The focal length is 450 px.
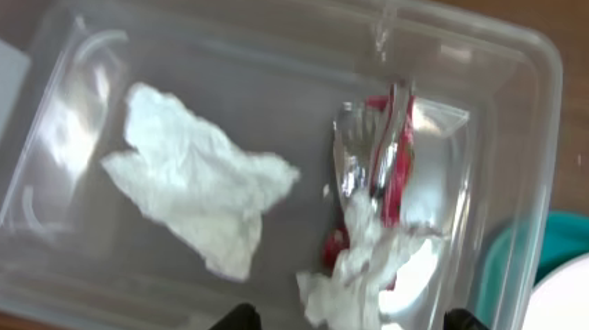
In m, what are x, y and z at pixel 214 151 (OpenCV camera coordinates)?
(-0.049, -0.009, 0.293)

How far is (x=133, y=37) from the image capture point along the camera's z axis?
33.2 cm

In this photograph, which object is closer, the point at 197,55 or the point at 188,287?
the point at 188,287

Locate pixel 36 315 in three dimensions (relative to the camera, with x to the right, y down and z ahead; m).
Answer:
(-0.150, 0.089, 0.283)

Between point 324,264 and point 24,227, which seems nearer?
point 324,264

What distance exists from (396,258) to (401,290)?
0.053 metres

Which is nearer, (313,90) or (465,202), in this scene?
(465,202)

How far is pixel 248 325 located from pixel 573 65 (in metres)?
0.321

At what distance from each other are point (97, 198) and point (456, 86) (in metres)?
0.247

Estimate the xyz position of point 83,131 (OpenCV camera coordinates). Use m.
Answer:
(-0.141, -0.022, 0.325)

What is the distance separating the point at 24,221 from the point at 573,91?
38.6cm

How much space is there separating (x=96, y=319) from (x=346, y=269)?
162 millimetres

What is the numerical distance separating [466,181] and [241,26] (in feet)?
0.598

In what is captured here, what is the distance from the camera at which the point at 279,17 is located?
265 millimetres

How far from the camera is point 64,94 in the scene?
33.0 cm

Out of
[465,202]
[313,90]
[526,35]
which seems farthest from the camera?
[313,90]

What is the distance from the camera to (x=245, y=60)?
0.322 metres

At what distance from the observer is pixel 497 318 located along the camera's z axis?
0.197 metres

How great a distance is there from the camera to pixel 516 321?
188 millimetres

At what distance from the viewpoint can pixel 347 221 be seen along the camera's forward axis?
25.5cm

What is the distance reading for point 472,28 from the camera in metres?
0.211

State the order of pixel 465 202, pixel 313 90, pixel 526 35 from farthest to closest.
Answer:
pixel 313 90 → pixel 465 202 → pixel 526 35

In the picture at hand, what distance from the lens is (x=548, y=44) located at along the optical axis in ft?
0.662
